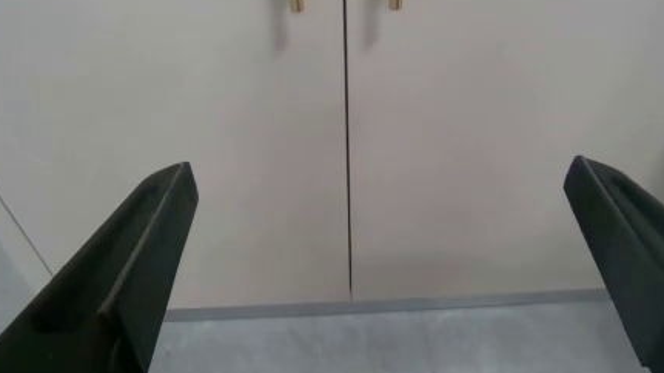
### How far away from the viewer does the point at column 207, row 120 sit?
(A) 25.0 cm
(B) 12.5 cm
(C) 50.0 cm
(C)

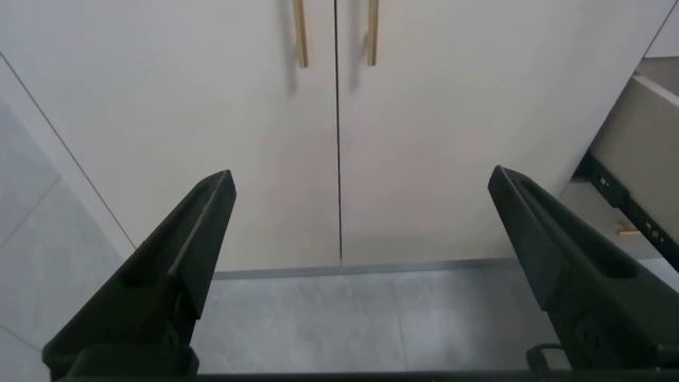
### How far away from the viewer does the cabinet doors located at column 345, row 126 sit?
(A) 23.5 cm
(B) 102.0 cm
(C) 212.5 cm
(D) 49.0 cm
(D)

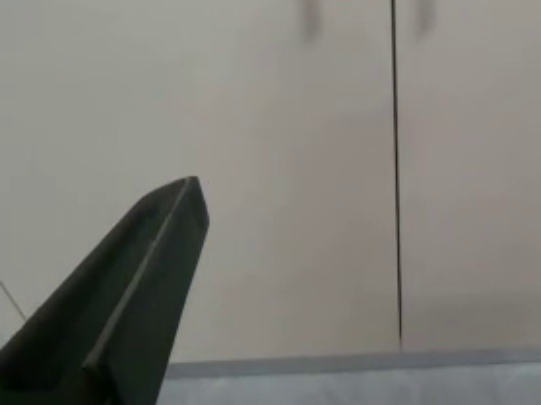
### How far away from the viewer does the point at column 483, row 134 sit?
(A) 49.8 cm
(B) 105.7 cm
(A)

